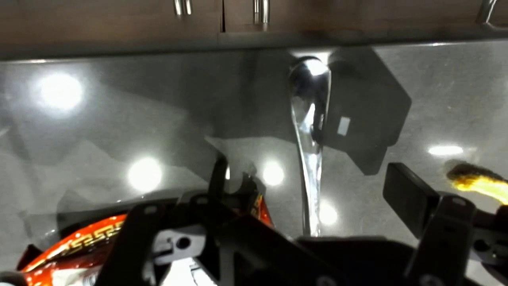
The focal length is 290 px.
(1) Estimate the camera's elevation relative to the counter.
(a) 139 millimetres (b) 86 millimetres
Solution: (a) 139 millimetres
